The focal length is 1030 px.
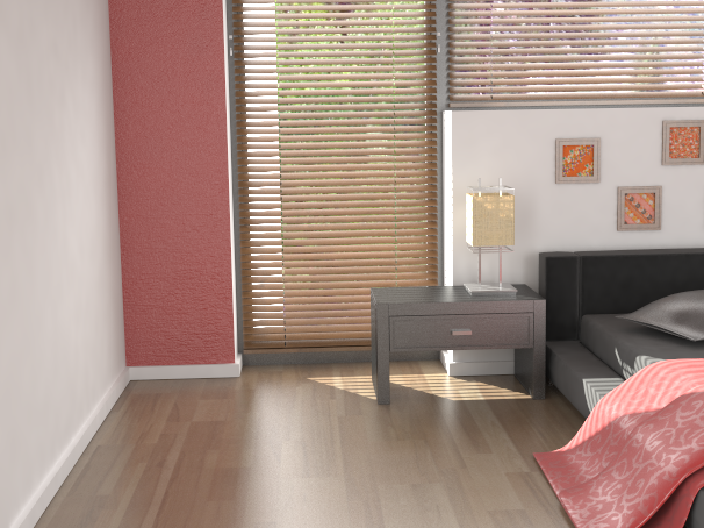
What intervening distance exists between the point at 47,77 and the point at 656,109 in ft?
8.72

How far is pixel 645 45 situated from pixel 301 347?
7.16 ft

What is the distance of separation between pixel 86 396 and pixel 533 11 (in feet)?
8.71

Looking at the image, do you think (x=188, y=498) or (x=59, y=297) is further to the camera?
(x=59, y=297)

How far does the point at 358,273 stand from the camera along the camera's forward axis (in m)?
4.98

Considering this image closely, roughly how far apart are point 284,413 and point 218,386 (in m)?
0.54

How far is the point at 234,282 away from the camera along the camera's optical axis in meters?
4.83

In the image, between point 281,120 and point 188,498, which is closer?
point 188,498

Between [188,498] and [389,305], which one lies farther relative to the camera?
[389,305]

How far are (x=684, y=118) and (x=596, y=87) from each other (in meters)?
0.45

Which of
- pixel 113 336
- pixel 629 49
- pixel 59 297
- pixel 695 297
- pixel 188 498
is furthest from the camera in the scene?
pixel 629 49

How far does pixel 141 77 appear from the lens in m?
4.57

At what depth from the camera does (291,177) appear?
190 inches

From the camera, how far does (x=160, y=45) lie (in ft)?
15.0

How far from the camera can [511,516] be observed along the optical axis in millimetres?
3063

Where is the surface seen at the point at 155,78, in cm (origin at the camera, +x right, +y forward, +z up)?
(-87, 457, 82)

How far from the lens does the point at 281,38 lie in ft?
15.6

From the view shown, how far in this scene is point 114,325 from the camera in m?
4.49

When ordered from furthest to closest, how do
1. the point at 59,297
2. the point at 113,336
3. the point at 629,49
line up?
the point at 629,49
the point at 113,336
the point at 59,297

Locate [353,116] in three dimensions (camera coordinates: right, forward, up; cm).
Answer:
(1, 481, 69)

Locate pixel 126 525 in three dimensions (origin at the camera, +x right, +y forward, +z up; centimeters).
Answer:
(-67, 306, -77)

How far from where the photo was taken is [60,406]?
3.50 metres

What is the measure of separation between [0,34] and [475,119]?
2271 mm
